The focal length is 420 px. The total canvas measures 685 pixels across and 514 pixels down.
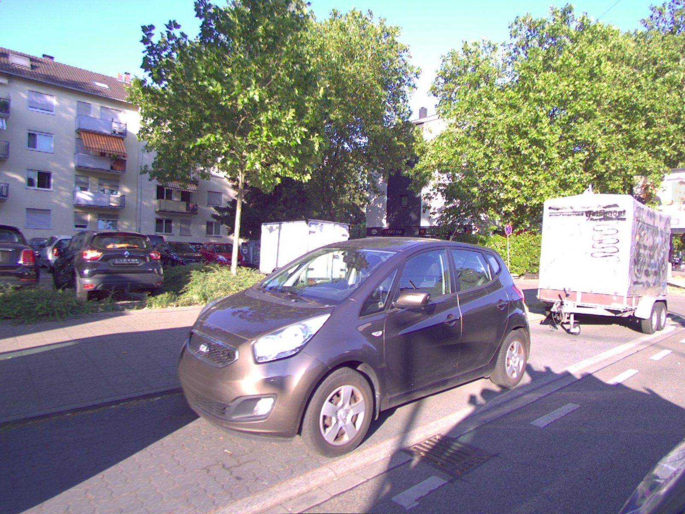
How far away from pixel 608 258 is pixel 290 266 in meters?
6.72

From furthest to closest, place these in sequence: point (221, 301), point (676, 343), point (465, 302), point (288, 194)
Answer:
1. point (288, 194)
2. point (676, 343)
3. point (465, 302)
4. point (221, 301)

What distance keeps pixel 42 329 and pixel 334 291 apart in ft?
16.9

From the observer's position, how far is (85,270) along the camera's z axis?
834cm

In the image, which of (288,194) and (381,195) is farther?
(381,195)

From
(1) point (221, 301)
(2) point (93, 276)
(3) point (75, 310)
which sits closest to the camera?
(1) point (221, 301)

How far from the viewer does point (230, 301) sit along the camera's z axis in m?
3.76

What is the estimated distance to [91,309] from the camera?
7.21m

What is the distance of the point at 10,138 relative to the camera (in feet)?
96.7

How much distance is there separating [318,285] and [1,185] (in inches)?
1353

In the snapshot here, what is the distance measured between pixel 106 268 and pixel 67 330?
2682 millimetres

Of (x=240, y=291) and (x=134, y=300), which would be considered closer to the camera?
(x=240, y=291)

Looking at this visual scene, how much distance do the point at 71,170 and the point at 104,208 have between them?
3591 mm

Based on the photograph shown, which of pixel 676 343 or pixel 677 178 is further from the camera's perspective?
pixel 677 178

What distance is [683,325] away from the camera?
378 inches

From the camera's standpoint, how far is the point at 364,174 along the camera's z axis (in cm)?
3491

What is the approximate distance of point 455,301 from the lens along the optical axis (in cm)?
410

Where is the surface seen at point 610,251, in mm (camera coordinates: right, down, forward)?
(5048, -106, 8185)

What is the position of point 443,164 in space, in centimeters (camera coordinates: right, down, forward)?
(524, -466, 2231)

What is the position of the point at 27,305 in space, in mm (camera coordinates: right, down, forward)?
(-4980, 739, 6575)

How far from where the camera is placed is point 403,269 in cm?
370

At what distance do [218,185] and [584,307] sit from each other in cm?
3704

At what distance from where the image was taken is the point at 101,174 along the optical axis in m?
33.5
